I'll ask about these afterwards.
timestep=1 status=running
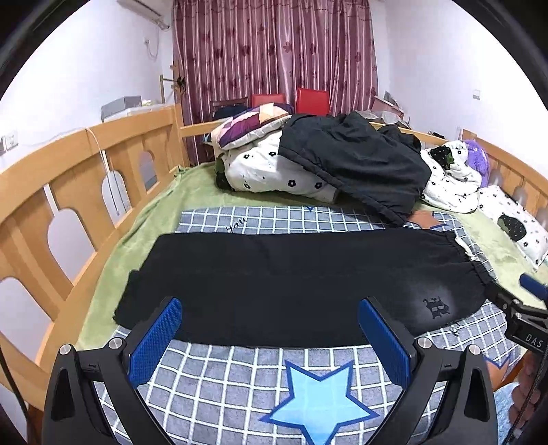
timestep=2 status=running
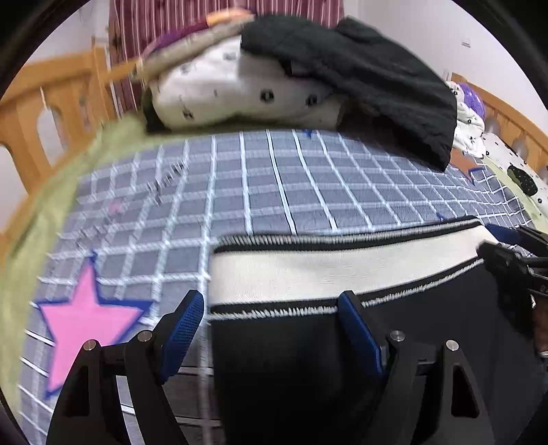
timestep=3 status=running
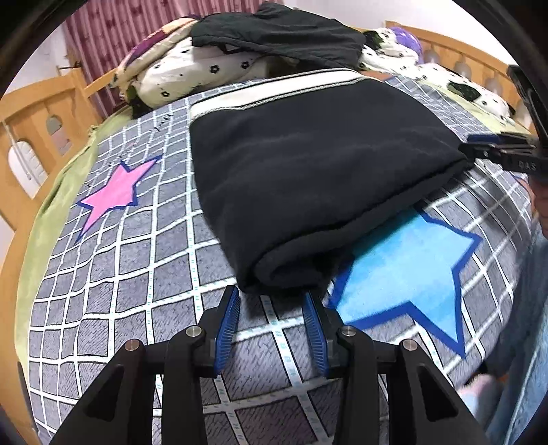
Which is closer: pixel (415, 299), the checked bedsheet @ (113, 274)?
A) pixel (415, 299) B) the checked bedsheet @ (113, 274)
A
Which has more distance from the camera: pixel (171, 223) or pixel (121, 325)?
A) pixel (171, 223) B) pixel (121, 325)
A
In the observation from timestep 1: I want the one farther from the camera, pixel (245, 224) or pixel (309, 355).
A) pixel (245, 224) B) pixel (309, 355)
A
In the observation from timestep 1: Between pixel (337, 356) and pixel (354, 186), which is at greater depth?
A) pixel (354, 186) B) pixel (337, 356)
A
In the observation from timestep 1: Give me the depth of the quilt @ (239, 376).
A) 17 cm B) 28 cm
B
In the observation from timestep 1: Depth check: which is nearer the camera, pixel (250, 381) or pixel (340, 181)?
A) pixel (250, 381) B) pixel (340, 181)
A
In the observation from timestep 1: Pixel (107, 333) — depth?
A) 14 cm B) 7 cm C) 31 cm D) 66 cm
C
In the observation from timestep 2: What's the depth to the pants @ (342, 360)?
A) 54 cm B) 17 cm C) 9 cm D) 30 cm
C
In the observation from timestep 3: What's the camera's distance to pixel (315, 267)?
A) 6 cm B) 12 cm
B
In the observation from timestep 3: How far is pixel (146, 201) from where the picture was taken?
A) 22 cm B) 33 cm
A
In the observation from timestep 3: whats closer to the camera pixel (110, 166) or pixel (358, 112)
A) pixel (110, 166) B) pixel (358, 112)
B
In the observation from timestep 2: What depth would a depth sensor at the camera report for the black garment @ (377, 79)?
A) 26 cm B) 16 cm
A
